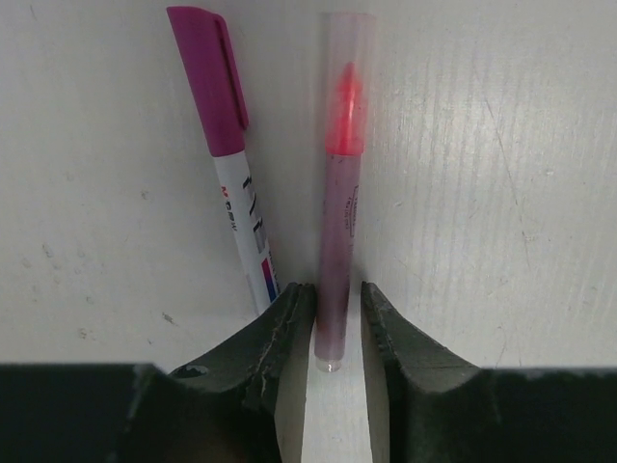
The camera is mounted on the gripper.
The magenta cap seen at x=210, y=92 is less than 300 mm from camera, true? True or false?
true
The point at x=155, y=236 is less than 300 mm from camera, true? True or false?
true
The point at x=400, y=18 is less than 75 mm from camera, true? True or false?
false
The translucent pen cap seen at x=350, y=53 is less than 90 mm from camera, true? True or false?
false
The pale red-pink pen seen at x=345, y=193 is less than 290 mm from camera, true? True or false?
true
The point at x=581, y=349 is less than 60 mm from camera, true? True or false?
false
